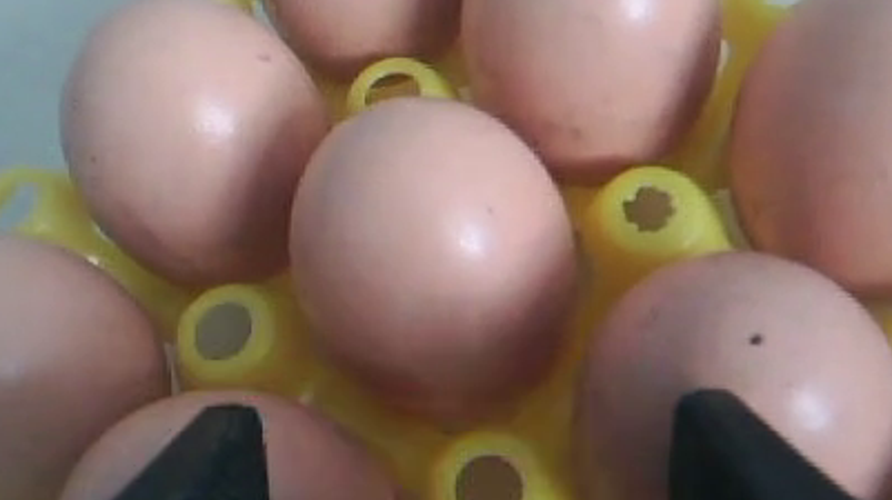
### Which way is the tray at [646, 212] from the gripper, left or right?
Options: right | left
right

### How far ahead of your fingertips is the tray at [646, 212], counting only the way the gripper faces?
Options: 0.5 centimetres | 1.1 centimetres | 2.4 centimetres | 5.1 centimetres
5.1 centimetres

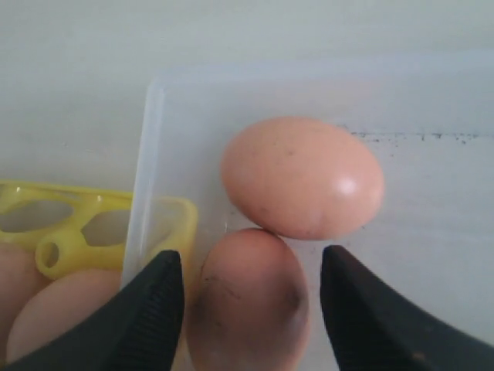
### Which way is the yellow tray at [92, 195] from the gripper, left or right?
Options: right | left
left

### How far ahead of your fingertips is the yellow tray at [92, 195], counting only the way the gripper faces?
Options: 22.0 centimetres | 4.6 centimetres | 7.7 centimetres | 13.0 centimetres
4.6 centimetres

